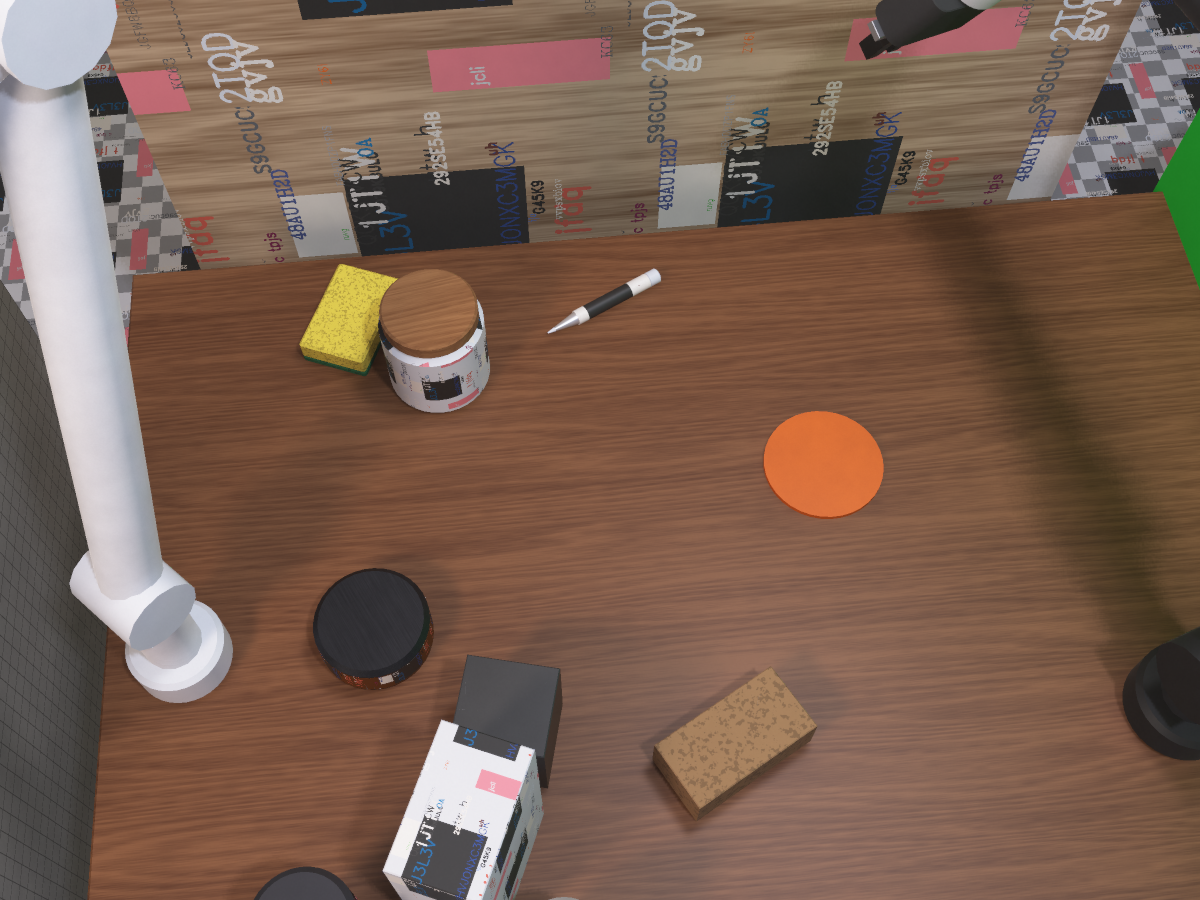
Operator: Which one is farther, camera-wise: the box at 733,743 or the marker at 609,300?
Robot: The marker.
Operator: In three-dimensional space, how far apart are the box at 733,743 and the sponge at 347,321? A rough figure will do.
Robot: Approx. 47 centimetres.
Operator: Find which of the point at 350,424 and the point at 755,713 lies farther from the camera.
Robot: The point at 350,424.
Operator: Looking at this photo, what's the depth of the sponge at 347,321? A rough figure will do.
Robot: Approx. 112 centimetres.
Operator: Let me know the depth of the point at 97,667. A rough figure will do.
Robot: Approx. 134 centimetres.
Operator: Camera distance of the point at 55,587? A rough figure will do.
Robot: Approx. 125 centimetres.
